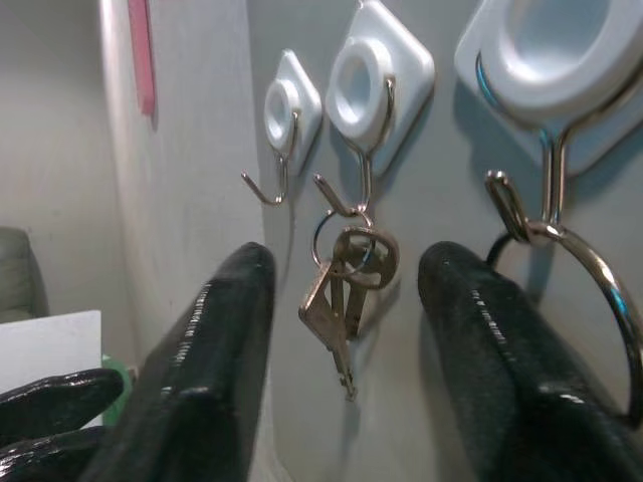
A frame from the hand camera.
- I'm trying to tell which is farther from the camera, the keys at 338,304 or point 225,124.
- Point 225,124
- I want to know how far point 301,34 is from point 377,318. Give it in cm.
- About 12 centimetres
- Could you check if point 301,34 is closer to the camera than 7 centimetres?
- Nope
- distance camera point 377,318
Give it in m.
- About 0.13 metres
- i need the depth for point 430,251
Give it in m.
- About 0.10 metres
